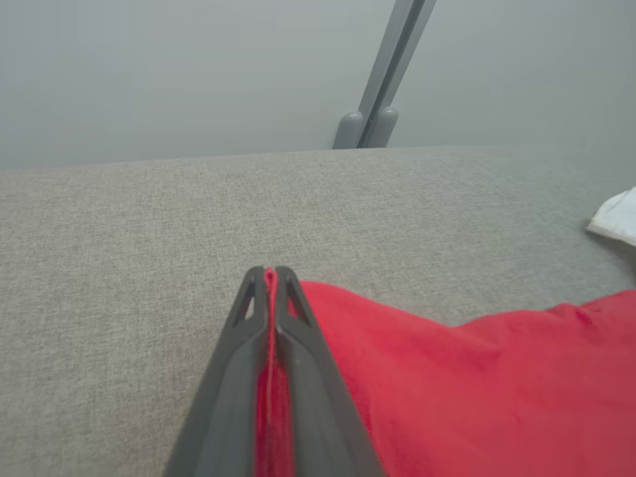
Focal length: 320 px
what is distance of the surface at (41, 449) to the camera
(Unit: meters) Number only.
0.093
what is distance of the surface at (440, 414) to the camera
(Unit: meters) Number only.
0.126
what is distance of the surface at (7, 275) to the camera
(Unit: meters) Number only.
0.131
